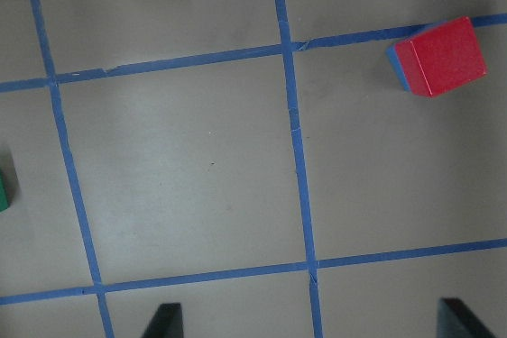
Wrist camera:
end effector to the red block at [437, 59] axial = 19 centimeters
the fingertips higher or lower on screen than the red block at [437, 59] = lower
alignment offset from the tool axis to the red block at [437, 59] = 12 centimeters to the right / 12 centimeters up
